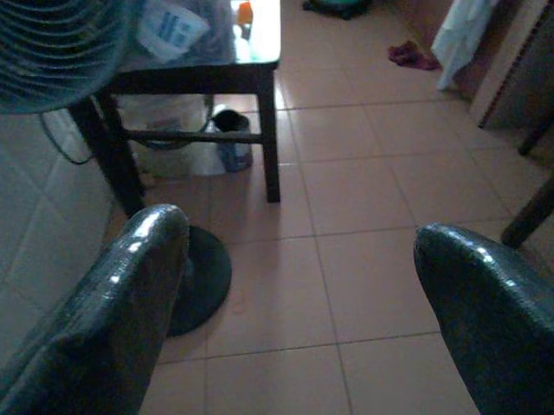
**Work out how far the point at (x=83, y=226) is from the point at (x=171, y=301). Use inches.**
33.3 in.

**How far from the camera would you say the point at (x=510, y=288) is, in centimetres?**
6.4 cm.

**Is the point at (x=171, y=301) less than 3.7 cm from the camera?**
Nope.

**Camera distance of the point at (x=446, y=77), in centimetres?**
129.3 cm.

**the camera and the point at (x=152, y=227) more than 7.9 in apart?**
Nope.

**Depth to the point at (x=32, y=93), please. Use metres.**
0.325 m.

